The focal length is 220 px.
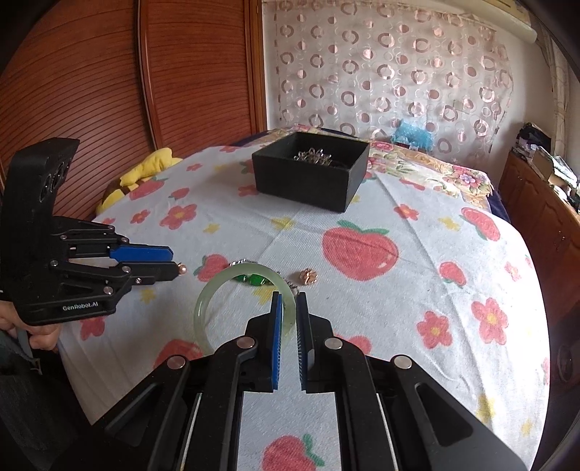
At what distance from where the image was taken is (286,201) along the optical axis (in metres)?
0.281

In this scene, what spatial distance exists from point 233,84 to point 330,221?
3.979 feet

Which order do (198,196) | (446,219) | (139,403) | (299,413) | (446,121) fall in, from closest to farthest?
(139,403) → (299,413) → (446,219) → (198,196) → (446,121)

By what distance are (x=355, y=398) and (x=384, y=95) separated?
2161mm

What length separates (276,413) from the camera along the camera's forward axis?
0.363ft

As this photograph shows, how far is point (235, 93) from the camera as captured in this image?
1051 millimetres

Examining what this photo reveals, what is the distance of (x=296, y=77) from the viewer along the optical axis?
1744mm

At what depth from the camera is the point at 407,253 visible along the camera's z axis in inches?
8.18

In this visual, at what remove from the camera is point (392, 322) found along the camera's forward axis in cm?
15.4

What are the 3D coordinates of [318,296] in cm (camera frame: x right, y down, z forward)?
(2.4, 4.3, 17.7)

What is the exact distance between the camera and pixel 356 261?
20.4 cm

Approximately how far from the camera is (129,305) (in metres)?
0.168

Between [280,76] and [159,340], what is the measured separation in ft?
7.944

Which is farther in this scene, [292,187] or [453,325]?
[292,187]

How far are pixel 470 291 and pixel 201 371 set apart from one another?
0.235m

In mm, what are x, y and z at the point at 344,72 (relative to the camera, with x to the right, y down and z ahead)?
(501, -1548, 1529)

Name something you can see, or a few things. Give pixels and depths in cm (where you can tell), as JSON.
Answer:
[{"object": "jade bangle", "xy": [231, 304]}, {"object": "black box", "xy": [307, 180], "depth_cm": 25.2}]

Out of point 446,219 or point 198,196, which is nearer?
point 446,219
